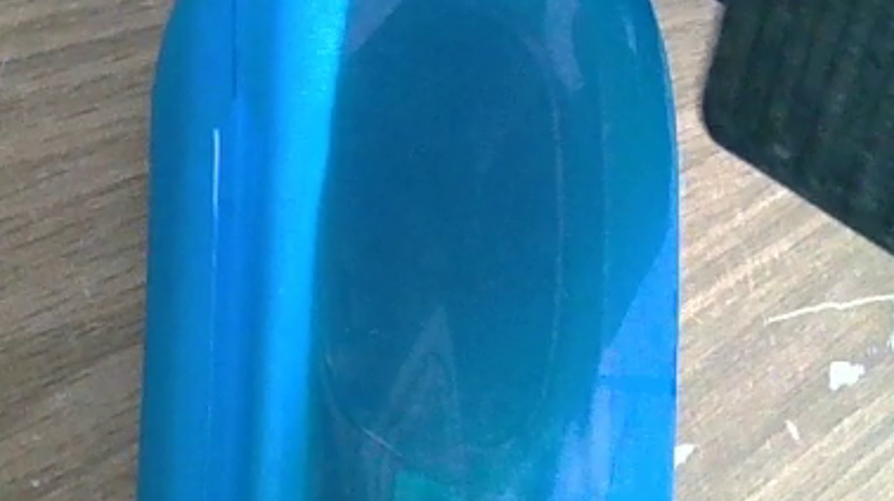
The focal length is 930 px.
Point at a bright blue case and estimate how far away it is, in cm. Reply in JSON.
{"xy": [412, 242], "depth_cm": 9.4}
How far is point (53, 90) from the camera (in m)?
0.113
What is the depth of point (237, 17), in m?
0.091
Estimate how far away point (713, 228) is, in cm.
17.0
